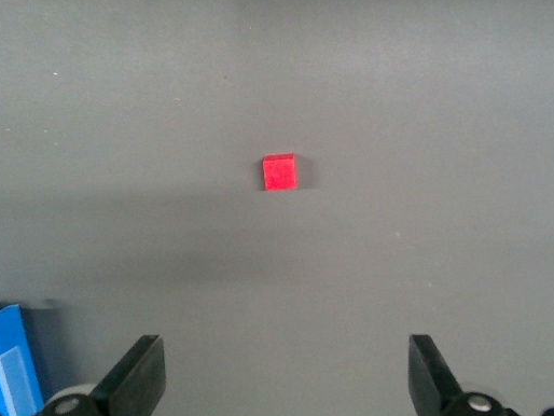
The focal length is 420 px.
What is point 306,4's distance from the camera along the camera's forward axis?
1.507 ft

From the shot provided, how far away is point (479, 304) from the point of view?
21.87 inches

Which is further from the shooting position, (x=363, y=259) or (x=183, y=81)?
(x=363, y=259)

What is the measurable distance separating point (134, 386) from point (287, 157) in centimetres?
38.2

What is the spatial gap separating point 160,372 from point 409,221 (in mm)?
432

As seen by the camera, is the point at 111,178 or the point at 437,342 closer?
the point at 111,178

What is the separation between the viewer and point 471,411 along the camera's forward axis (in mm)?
99

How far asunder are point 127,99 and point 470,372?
1.942 ft

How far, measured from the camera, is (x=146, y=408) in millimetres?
139

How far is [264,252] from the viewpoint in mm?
549

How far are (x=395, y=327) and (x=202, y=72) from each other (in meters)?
0.42

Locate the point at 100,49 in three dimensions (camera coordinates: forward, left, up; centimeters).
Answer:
(48.5, 20.0, 18.2)

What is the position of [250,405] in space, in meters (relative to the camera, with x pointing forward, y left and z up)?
(0.621, 0.038, -0.292)

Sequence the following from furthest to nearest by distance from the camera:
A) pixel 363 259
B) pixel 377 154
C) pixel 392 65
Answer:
pixel 363 259, pixel 377 154, pixel 392 65

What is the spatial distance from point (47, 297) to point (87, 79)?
0.981 ft

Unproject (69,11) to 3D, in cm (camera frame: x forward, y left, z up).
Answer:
(47.6, 23.1, 22.0)

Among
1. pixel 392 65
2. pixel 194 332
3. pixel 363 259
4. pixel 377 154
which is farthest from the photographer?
pixel 194 332

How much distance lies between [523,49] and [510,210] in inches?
7.75

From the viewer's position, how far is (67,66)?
493 mm

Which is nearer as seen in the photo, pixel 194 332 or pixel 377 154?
pixel 377 154

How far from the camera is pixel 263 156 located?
512 millimetres

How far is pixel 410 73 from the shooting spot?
474mm

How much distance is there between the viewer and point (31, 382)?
57.8 centimetres
